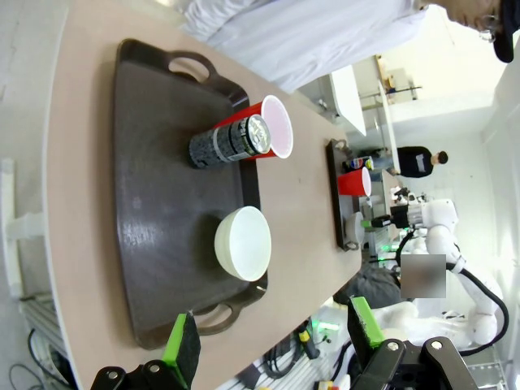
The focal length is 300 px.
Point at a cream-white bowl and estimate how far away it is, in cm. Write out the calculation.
Location: (242, 237)
Opposite edges: (242, 208), (242, 279)
Apparent size = 279 - 208 = 71 px
Actual size: about 10.1 cm
Distance = focal length * actual size / apparent size = 300 * 10.1 / 71 = 42.7 cm
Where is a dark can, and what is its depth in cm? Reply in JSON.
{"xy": [244, 138], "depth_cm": 35.3}
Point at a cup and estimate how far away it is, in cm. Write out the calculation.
Location: (354, 183)
Opposite edges: (354, 171), (354, 195)
Apparent size = 195 - 171 = 24 px
Actual size: about 8.6 cm
Distance = focal length * actual size / apparent size = 300 * 8.6 / 24 = 107.5 cm
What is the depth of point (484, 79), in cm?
296.2
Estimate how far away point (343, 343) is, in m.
1.07
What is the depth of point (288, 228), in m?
0.67
